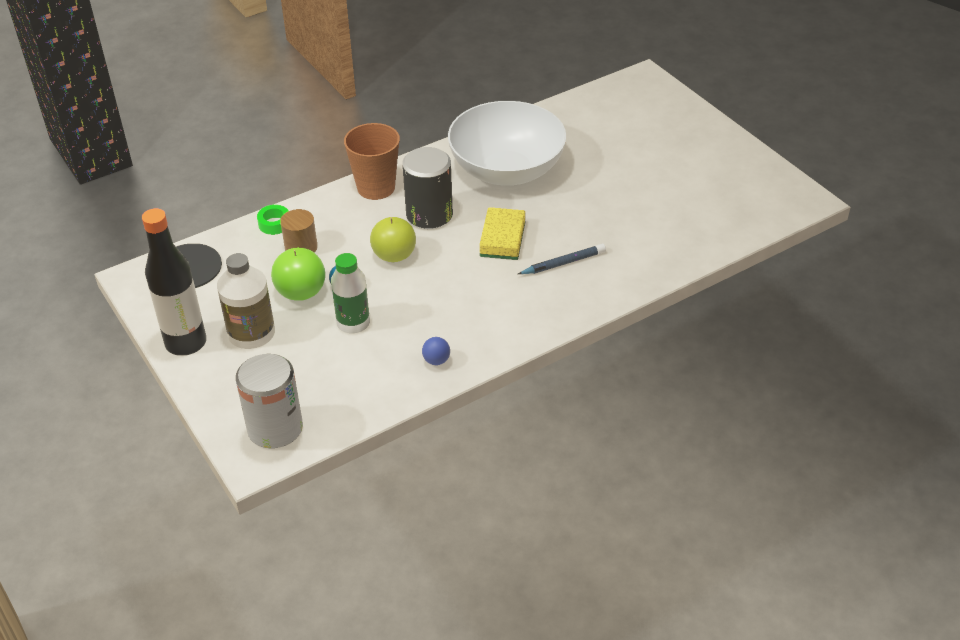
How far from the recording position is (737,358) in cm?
269.4

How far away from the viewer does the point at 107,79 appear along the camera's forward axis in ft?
9.911

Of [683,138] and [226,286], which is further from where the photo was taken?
[683,138]

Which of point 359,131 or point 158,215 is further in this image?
point 359,131

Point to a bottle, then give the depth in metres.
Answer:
(172, 289), 1.664 metres

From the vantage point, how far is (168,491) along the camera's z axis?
245.6 centimetres

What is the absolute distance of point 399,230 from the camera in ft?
6.056

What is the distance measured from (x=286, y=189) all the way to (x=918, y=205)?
1.574 metres

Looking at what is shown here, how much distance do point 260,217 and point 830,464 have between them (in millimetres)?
1261

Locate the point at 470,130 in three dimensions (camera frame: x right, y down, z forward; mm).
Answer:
(-16, -316, 2069)

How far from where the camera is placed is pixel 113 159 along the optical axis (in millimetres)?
3166

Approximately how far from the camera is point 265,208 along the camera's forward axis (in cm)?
195.3

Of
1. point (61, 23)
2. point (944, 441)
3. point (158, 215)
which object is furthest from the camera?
point (61, 23)

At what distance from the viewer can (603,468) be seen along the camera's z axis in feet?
8.146

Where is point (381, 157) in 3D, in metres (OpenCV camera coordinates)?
(-0.153, -0.252, 1.924)

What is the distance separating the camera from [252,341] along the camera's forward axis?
1.750m

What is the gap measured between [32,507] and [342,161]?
4.008ft

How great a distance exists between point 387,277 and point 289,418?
1.122 ft

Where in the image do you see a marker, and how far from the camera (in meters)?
[564,259], 1.867 meters
